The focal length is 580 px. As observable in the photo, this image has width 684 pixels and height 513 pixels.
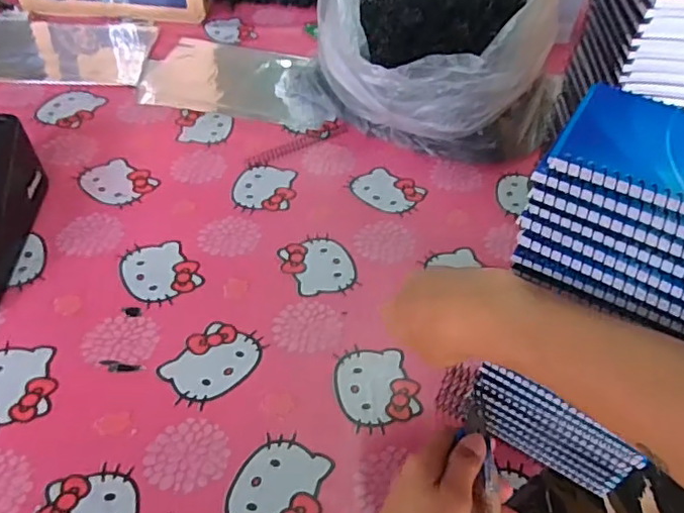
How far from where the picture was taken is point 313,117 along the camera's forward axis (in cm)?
85.2

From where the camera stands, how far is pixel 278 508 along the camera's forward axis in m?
0.444

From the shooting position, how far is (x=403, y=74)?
69.1cm

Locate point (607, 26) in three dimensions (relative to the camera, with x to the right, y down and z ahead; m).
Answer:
(0.239, -0.204, 0.515)

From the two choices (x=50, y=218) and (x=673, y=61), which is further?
(x=50, y=218)

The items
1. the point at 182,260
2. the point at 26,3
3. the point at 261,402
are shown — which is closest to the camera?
the point at 261,402

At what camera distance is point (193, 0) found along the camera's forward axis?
979 mm

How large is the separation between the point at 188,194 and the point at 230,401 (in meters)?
0.288

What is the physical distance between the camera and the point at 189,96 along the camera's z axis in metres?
0.929

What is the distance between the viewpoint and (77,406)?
50.8 cm

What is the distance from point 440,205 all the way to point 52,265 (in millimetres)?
429

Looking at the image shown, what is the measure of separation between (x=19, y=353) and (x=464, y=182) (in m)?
0.511

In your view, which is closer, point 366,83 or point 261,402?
point 261,402

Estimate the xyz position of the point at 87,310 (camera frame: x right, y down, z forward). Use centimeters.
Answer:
(-24.6, 5.5, 58.3)

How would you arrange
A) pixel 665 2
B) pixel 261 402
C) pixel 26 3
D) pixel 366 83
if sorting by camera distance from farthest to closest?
1. pixel 26 3
2. pixel 366 83
3. pixel 261 402
4. pixel 665 2

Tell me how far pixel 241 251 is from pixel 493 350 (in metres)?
0.386

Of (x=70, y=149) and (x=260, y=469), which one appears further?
(x=70, y=149)

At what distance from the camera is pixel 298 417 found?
19.72 inches

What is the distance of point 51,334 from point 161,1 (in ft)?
2.097

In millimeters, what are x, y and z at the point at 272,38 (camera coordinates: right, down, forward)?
(-109, -352, 987)

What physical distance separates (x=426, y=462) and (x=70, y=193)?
1.740 feet

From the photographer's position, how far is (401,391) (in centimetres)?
51.7

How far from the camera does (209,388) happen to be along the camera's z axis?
0.522 m
